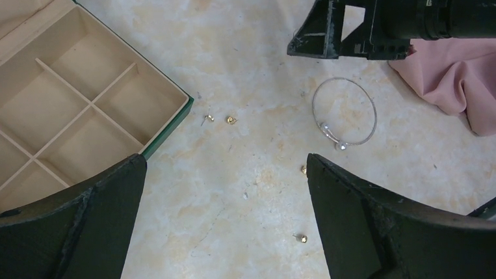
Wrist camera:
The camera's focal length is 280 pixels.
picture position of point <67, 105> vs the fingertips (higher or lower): Higher.
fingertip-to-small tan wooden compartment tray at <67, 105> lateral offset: Left by 18.9 cm.
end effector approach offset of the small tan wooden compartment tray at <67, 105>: 15.2 cm.
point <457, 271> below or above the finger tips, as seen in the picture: Below.
